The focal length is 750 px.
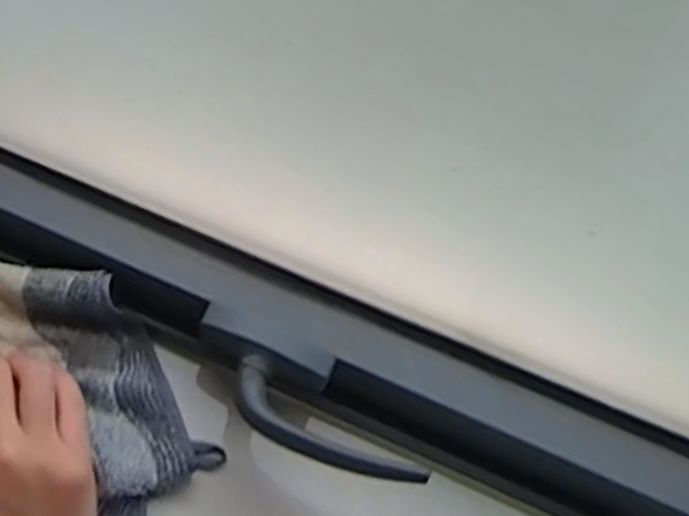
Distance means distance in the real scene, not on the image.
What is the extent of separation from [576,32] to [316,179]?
0.771 feet

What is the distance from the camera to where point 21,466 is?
0.35m

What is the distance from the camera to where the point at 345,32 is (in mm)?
631

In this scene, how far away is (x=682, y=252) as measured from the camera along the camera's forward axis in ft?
1.79

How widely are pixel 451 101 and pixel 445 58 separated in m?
0.04

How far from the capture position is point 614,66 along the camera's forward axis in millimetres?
587

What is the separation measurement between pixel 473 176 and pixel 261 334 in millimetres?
287

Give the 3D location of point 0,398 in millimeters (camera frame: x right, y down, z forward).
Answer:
(-177, 72, 369)

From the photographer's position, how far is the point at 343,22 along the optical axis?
0.63 meters

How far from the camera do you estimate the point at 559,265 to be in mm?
594

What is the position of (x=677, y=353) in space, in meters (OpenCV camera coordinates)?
(0.206, 0.057, 0.529)

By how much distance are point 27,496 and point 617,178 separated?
45.0 centimetres

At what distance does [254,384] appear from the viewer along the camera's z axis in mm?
391

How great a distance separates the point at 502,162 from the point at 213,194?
24.4 centimetres

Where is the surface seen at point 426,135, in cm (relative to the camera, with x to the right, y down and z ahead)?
(6.6, -10.5, 64.3)

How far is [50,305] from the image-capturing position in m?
0.41

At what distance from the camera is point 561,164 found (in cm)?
60.3
